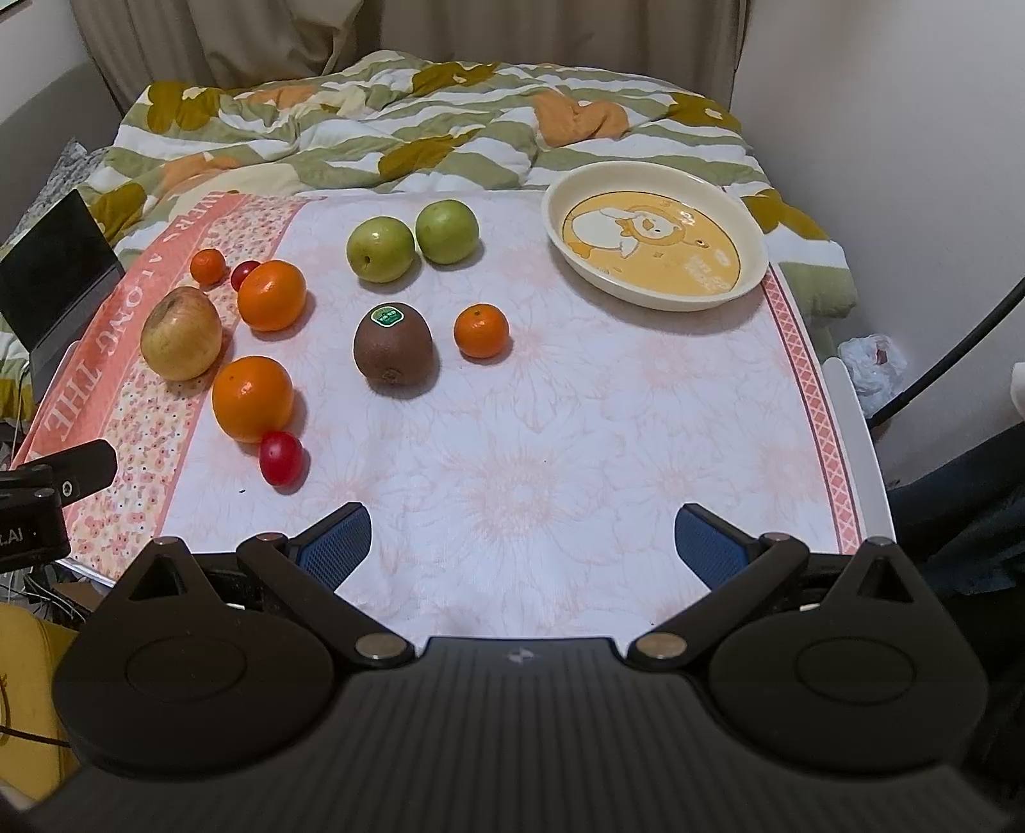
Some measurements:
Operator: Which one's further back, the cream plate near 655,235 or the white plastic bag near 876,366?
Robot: The white plastic bag.
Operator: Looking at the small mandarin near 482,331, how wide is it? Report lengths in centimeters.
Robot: 3.7 centimeters.
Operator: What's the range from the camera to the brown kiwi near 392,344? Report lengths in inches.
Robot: 11.5 inches.
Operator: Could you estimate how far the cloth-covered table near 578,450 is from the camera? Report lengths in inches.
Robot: 11.7 inches.
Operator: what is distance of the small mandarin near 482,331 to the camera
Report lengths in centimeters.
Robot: 31.7 centimeters.
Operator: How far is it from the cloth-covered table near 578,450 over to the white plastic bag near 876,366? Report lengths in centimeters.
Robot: 70.3 centimeters.
